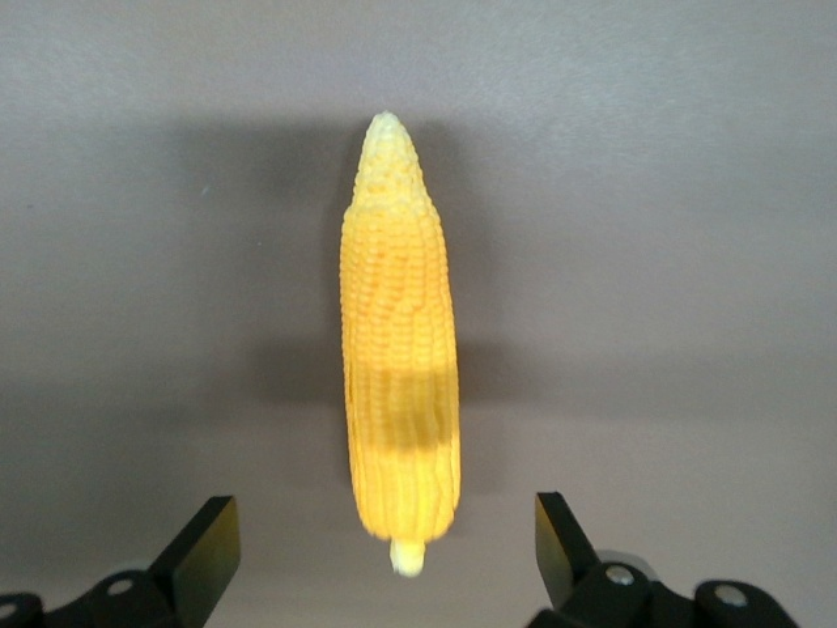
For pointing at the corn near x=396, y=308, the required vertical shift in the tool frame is up.
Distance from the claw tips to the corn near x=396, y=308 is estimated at 7 cm.
